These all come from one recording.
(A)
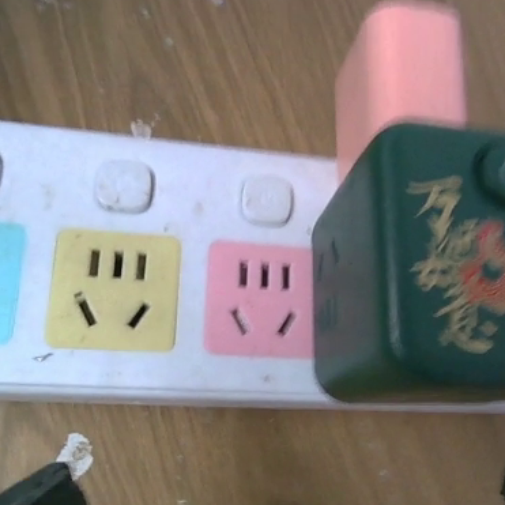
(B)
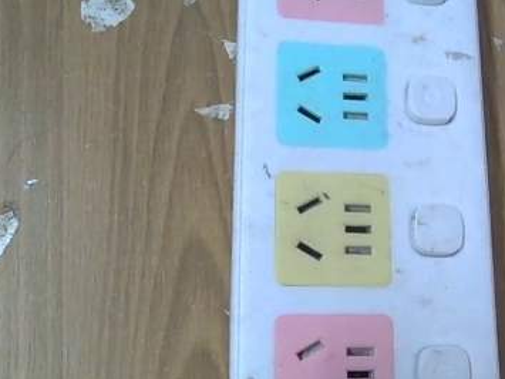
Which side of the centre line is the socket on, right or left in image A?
left
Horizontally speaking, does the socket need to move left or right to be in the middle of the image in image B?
left
